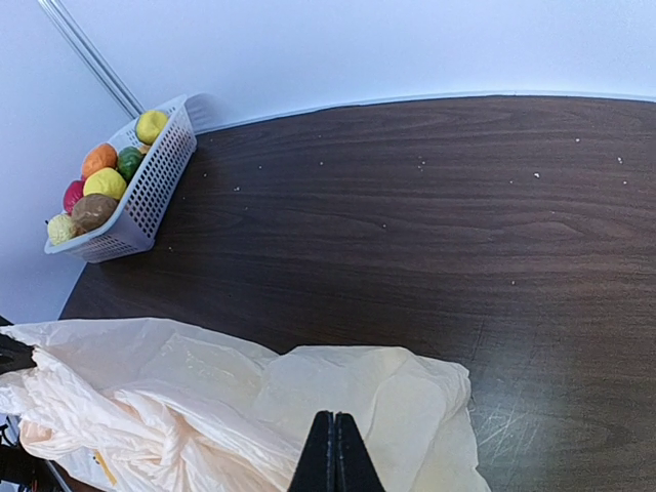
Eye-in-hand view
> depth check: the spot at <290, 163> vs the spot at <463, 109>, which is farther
The spot at <290, 163>
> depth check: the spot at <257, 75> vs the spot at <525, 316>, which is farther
The spot at <257, 75>
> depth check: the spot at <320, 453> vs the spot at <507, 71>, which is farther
The spot at <507, 71>
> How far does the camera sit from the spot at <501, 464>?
About 20.3 cm
